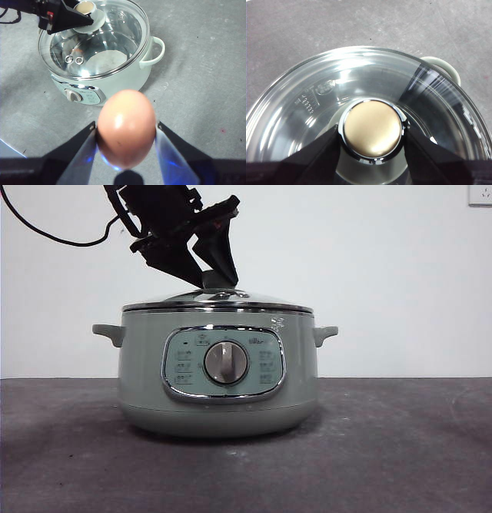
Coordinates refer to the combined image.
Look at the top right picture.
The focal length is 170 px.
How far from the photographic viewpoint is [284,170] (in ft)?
0.189

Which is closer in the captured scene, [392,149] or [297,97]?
[392,149]

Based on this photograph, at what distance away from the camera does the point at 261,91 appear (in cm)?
33.9

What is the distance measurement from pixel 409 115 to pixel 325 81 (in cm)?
10.2

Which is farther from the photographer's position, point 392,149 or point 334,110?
point 334,110

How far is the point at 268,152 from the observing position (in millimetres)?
168

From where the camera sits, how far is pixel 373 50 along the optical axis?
0.191 meters

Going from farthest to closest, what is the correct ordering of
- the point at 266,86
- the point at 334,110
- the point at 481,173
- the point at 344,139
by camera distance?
1. the point at 266,86
2. the point at 334,110
3. the point at 344,139
4. the point at 481,173

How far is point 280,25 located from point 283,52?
86 mm

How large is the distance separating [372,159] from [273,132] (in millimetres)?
121

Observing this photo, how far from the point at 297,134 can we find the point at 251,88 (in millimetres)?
225

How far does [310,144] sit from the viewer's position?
96 mm

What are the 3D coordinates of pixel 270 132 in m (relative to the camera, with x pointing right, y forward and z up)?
(-0.098, 0.170, -0.039)

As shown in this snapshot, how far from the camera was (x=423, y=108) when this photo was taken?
0.629 ft

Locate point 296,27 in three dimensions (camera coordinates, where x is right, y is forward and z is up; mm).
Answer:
(-182, 422, 156)

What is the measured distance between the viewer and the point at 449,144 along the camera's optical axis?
17.8 centimetres

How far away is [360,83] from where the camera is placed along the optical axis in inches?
7.77

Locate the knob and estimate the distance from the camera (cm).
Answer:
[372,129], 10.4 cm
